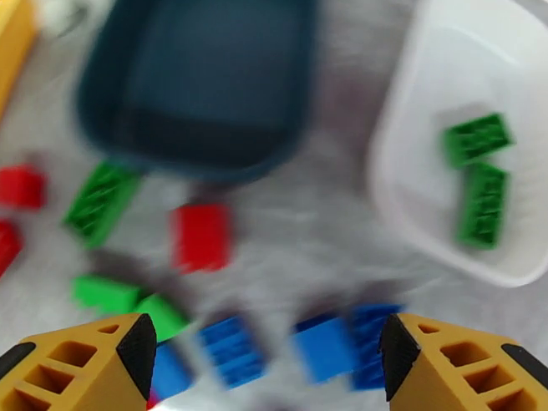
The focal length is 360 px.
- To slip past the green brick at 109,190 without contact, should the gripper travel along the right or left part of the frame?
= right
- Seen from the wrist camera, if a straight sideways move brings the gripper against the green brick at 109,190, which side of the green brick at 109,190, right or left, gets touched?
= right
